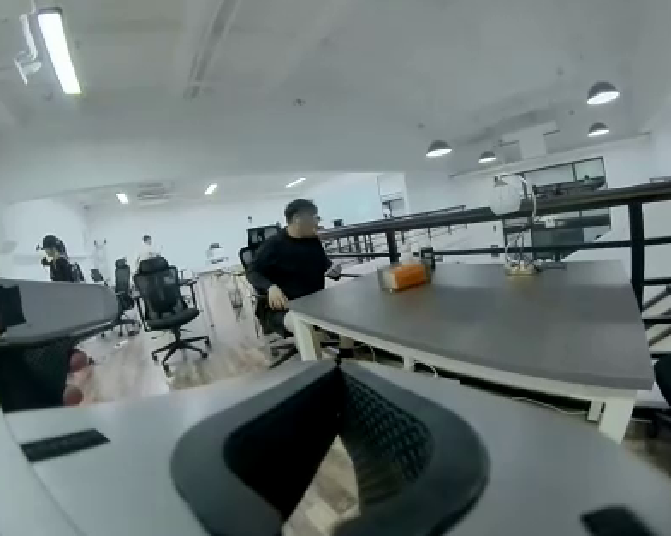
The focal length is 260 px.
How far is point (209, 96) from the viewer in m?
3.161

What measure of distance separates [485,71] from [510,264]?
169.04 inches

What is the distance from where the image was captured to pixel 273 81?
326.3cm

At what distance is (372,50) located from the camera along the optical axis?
113.71 inches

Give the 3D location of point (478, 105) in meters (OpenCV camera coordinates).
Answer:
(2.913, -3.242, 4.202)

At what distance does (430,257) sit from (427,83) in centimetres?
405.3

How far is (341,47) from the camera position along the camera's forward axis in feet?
9.155

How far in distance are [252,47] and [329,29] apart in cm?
100.5

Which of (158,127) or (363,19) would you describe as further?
(158,127)

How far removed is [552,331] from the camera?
0.475 metres

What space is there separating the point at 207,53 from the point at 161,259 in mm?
2478

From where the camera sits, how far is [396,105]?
4.285 meters

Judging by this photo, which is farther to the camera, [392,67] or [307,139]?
[307,139]

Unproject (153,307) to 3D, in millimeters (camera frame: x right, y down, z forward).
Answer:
(-1933, 457, 2462)

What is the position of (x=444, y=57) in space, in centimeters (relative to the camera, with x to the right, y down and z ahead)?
(166.0, -317.1, 299.3)

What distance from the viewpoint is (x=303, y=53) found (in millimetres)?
2798

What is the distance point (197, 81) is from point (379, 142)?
3.347 m

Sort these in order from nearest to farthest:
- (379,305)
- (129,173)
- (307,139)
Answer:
(379,305), (129,173), (307,139)

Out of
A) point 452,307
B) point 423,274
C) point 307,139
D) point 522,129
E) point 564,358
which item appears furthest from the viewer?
point 522,129

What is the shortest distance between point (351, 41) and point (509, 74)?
2.808 metres

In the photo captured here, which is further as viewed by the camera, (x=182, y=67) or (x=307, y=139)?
(x=307, y=139)

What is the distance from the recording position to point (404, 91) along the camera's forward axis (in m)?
3.881

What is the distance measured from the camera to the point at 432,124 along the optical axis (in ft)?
15.885
